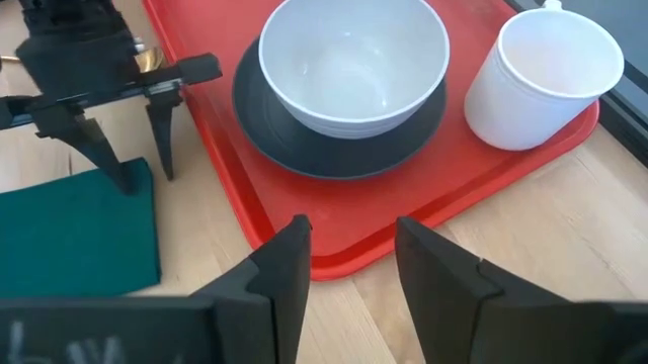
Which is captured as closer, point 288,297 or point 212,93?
point 288,297

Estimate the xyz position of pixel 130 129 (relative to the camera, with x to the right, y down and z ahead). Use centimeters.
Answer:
(-19.7, -5.3, 33.7)

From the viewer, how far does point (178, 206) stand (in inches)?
11.87

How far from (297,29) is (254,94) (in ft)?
0.232

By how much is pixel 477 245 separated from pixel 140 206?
30.2cm

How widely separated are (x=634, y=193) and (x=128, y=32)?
1.476ft

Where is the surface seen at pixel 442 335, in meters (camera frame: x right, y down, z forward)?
(0.028, 0.035, 0.074)

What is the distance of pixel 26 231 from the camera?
29.3 centimetres

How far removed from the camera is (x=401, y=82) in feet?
0.980

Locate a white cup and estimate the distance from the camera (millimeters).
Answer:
(542, 75), 262 millimeters

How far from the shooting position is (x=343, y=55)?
322 mm

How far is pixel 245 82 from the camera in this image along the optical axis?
0.315m

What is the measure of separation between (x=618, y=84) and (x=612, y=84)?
128mm

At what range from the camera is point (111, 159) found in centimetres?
28.4

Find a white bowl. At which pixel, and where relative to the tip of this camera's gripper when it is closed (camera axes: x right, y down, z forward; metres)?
[354,61], offset (0.023, -0.137, 0.213)

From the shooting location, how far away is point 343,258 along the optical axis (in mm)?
264

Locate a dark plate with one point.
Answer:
(264, 132)

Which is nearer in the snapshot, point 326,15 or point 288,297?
point 288,297

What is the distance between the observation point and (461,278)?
67mm
